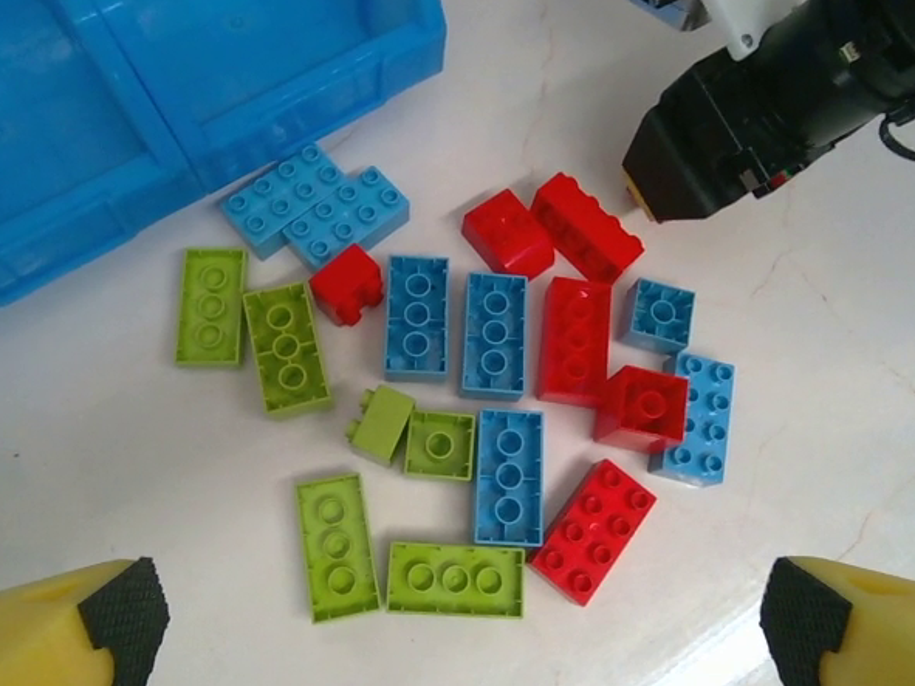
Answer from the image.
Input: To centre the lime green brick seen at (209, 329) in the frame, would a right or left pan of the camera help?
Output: Left
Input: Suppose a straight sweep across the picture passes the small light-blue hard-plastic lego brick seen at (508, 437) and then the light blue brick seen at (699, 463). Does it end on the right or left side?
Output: Right
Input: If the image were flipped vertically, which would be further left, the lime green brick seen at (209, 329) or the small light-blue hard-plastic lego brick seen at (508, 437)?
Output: The lime green brick
